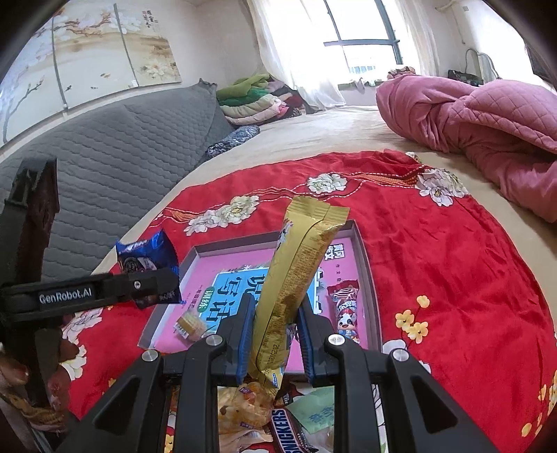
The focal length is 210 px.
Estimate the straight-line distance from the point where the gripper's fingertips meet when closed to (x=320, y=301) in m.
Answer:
0.141

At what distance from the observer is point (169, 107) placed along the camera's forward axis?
986mm

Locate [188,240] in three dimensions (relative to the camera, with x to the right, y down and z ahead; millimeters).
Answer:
(-205, -7, 469)

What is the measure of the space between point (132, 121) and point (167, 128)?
0.241 metres

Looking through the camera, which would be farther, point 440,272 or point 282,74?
point 282,74

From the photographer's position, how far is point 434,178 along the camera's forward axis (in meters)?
0.346

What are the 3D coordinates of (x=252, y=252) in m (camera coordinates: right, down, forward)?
(-0.041, 0.016, 0.374)

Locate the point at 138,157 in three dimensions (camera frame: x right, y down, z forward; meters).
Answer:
(-0.632, -0.398, 0.777)

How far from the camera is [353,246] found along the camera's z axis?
30.7cm

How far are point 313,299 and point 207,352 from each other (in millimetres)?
205

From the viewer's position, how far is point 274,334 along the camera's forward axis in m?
0.103

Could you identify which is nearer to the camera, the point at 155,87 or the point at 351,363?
the point at 351,363

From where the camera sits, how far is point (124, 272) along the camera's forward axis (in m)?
0.154

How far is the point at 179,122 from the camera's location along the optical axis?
105.8 centimetres

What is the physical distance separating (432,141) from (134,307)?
894 millimetres

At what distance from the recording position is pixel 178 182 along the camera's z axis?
3.307 feet

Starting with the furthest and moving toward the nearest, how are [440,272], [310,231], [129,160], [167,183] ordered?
[167,183] > [129,160] > [440,272] > [310,231]

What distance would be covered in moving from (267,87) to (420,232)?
2096 mm

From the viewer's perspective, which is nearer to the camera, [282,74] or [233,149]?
[233,149]

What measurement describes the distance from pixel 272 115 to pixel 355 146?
4.071 ft

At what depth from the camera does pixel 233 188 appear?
0.603 m

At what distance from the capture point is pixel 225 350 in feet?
0.246

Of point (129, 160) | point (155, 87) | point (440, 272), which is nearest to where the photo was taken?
point (440, 272)

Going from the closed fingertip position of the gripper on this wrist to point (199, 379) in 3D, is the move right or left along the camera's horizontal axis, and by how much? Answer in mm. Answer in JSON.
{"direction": "left", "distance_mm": 26}

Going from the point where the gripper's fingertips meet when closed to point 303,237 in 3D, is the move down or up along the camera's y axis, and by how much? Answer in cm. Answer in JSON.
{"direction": "up", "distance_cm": 3.9}

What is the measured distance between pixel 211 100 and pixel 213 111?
145 millimetres

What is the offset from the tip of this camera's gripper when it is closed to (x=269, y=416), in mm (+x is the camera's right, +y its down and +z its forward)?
(-6, 111, 11)
